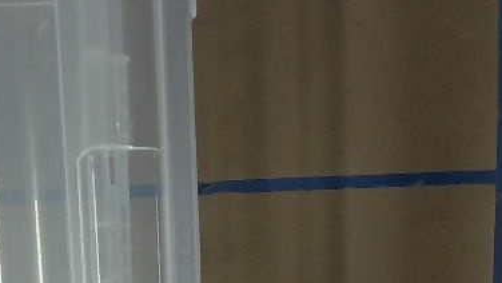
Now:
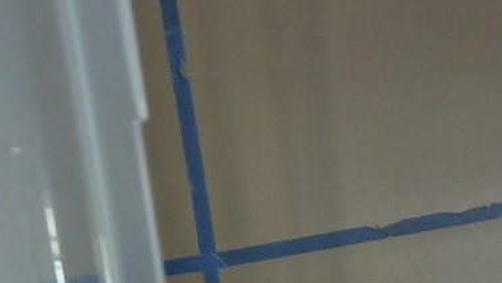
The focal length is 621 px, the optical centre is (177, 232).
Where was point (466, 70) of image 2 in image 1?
out of view
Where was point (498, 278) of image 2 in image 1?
out of view
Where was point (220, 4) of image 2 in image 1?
out of view
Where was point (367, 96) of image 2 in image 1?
out of view
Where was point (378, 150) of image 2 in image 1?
out of view
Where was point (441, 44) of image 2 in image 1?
out of view
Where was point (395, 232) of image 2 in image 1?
out of view
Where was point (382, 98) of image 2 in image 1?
out of view
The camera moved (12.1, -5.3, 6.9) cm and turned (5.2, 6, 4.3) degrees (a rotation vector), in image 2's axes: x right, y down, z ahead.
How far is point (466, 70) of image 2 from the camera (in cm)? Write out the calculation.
Match in image 1: out of view, so can't triangulate
Depth by eye ≈ 41.5 cm
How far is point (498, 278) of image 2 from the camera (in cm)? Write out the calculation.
Match in image 1: out of view, so can't triangulate
Depth by eye ≈ 42.8 cm
